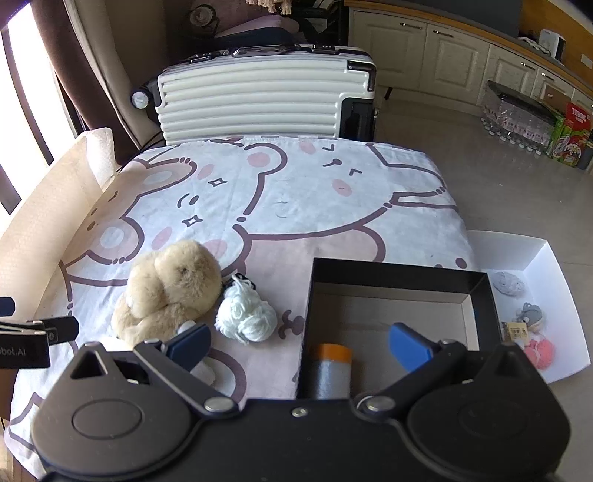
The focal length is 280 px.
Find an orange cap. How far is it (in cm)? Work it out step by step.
Position in the image: (333, 353)
Endpoints: (313, 350), (352, 355)
Size in pixels = √((352 - 313)² + (355 - 350)²) = 39 px
Physical size ≈ 3.7 cm
Depth = focal length × physical size / size in pixels = 280 × 3.7 / 39 = 26.6 cm
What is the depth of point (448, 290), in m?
0.293
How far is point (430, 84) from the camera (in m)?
1.085
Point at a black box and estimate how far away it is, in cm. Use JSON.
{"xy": [400, 282], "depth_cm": 29.2}
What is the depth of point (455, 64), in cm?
96.0
